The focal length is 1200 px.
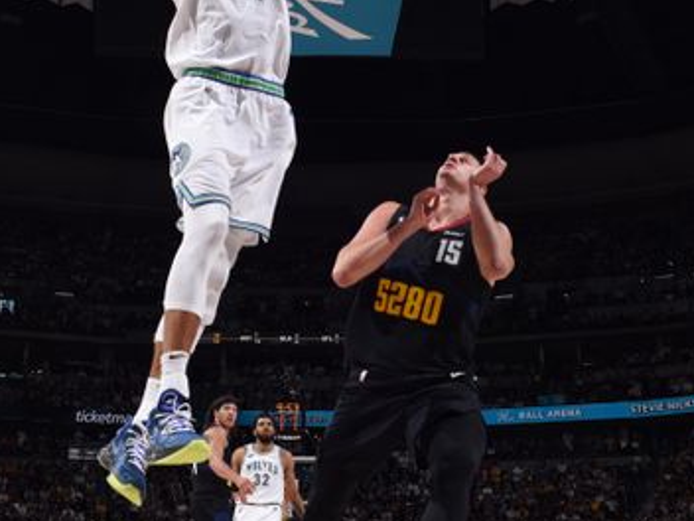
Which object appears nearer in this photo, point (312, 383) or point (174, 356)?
point (174, 356)

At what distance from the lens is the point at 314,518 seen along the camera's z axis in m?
5.96

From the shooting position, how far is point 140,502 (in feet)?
17.5

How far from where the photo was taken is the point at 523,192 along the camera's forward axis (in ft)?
142

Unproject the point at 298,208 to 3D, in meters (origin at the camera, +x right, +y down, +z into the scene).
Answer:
(-1.78, -1.93, 43.85)

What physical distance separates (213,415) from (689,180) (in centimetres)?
3289

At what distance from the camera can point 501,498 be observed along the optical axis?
37.4 metres

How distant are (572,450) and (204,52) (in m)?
36.8

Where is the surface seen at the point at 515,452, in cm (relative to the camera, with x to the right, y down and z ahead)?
(564, 642, 4103)

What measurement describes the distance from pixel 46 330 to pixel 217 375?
6.23 m

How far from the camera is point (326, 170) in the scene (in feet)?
142

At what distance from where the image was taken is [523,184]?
4305cm

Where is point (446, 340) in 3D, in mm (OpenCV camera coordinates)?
(479, 382, 5847)

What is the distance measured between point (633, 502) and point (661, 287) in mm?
7474

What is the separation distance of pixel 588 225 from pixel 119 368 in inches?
694

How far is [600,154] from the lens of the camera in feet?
137

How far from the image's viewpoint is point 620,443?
133 ft

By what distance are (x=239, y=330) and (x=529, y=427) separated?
1048 centimetres

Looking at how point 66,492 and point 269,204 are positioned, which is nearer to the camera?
point 269,204

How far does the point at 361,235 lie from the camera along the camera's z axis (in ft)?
18.9
